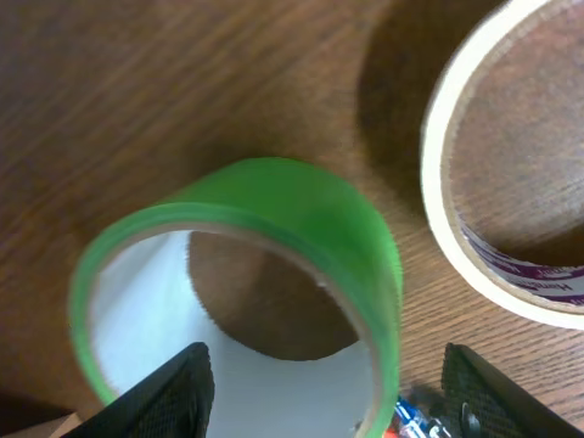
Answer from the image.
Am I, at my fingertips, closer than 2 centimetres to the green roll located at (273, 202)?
nope
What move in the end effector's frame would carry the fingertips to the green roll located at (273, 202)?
left 1.4 centimetres / up 3.5 centimetres / forward 1.6 centimetres
